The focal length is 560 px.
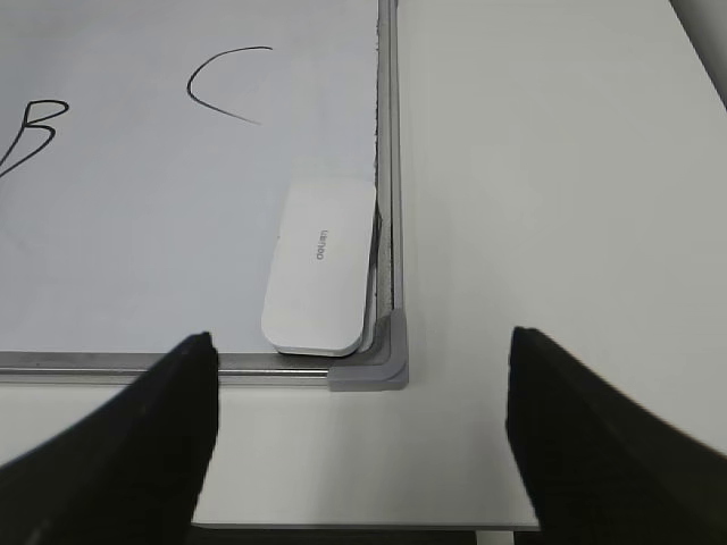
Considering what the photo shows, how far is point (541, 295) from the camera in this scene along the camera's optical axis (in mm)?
363

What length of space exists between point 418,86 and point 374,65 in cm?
4.8

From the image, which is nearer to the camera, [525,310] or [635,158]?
[525,310]

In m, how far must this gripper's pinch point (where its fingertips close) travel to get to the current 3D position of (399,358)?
0.21

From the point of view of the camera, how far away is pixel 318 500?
0.29 m

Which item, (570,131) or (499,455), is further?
(570,131)

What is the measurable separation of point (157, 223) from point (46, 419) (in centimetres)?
14.6

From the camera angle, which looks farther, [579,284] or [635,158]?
[635,158]

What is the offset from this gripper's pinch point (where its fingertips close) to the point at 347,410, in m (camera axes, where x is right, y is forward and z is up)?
(-0.010, 0.200, -0.066)

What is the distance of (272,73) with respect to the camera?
0.50 meters

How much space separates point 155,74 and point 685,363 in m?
0.47

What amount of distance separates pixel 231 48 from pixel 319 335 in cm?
33.2

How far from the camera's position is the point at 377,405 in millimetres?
323

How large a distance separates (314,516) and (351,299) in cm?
11.5

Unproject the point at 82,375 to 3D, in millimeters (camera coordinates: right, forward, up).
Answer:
(-168, 334, -73)

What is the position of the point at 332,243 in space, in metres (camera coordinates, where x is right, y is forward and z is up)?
(-0.021, 0.345, 0.005)

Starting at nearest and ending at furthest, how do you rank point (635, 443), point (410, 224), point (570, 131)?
point (635, 443) < point (410, 224) < point (570, 131)

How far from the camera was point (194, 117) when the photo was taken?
46.7cm

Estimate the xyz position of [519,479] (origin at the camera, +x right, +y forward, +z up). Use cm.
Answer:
(8.1, 29.7, -12.1)

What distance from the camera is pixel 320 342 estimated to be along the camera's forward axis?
307 millimetres

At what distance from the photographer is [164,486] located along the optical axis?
91 mm

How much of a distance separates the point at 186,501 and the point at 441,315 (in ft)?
0.88

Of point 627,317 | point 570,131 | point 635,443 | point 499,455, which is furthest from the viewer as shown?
point 570,131

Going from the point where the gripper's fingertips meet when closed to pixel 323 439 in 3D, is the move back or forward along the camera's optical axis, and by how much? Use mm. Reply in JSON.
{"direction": "forward", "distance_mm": 190}

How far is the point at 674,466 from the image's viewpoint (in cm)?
7.1

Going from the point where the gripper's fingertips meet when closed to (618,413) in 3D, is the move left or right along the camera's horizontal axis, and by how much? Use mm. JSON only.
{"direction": "right", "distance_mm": 39}

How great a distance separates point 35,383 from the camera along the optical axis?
1.095 feet
